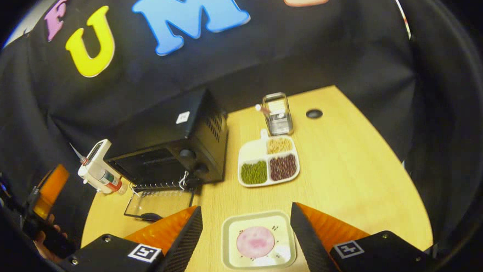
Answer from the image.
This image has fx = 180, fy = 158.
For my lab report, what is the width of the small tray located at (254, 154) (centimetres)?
approximately 16.1cm

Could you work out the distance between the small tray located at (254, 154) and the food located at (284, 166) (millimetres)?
approximately 97mm

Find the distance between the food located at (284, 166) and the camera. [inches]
approximately 16.6in

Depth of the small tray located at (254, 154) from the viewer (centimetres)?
approximately 48.2cm

